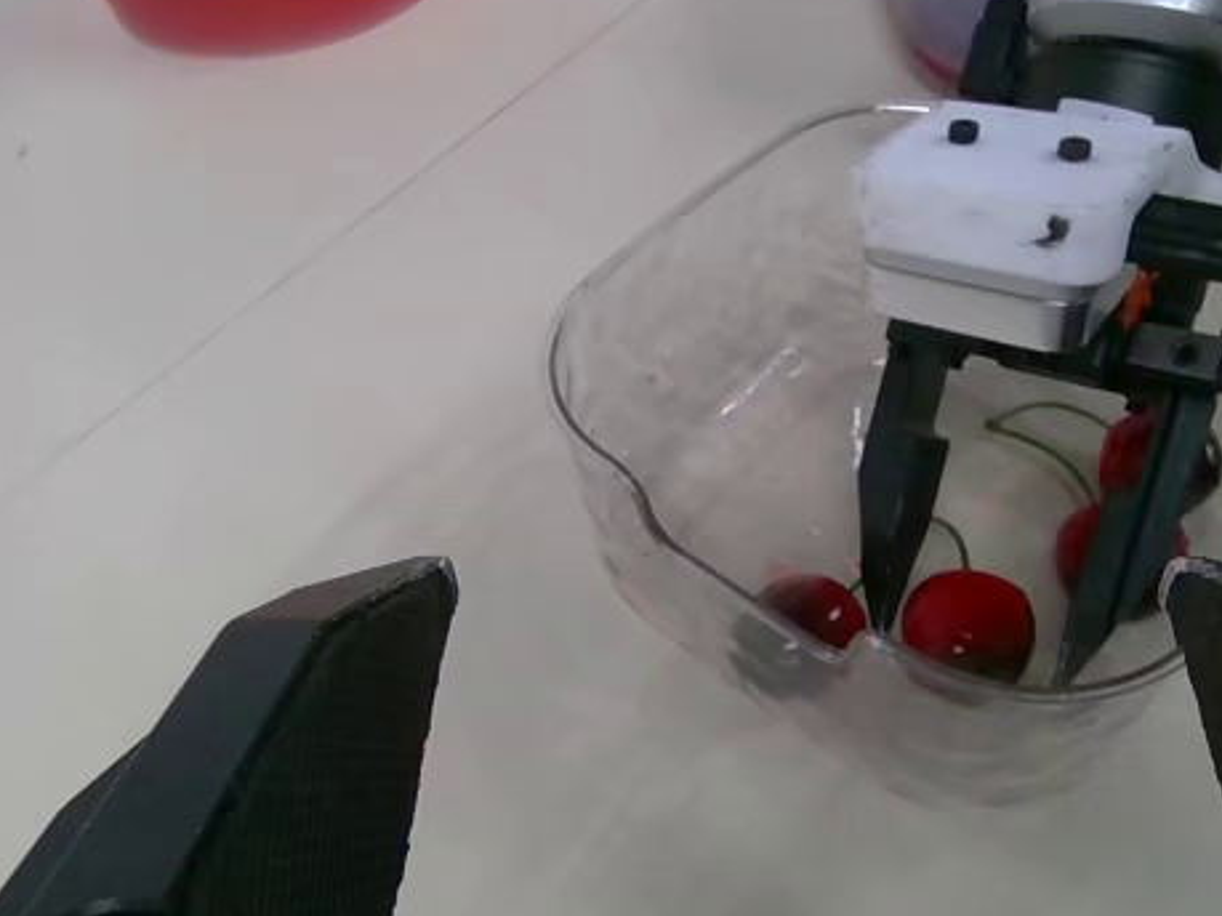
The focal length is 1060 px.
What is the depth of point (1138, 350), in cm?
19.8
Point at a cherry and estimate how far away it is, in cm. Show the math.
Position in the image: (967, 621)
Opposite edges: (910, 600), (1033, 641)
Apparent size = sqrt((1033 - 910)^2 + (641 - 600)^2) = 130 px
True size: about 2.9 cm
Depth = focal length * true size / apparent size = 1060 * 2.9 / 130 = 23.6 cm
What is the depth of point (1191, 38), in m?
0.200
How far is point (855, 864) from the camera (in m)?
0.234
